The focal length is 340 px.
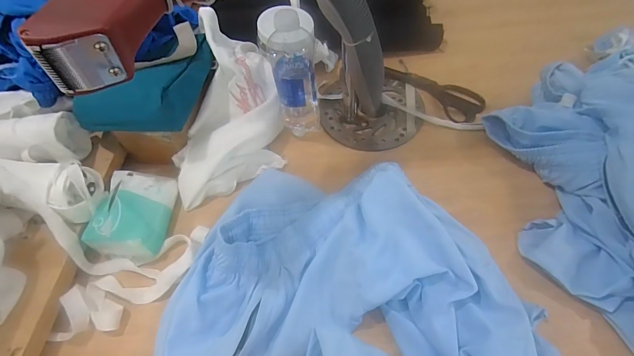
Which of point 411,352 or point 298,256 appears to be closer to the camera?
point 411,352

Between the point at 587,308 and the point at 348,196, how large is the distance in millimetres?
315

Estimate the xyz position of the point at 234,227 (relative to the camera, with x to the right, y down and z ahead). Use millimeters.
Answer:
(-111, 67, 453)

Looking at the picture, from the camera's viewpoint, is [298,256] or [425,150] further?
[425,150]

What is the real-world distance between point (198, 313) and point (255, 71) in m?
0.356

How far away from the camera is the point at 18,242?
0.456m

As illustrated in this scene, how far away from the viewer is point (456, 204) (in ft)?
1.664

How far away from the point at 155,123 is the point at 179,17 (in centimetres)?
19.6

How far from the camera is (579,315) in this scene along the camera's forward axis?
40.0 cm

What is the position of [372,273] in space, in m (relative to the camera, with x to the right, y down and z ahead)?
(0.068, 0.115, 0.408)

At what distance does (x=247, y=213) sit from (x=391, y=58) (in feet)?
1.386

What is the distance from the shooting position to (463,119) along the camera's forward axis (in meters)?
0.568

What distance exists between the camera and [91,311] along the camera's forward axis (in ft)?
1.414

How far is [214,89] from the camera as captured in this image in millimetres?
514

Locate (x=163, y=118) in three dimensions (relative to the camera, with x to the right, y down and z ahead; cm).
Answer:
(-21.0, -8.1, 45.9)

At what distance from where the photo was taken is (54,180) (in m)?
0.443

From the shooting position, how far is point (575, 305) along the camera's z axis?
0.403 meters

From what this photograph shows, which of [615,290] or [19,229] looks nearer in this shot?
[615,290]

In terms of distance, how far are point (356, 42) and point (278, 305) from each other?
0.339 m

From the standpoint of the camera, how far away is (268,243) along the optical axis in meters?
0.470

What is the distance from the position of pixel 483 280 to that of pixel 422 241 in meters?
0.086
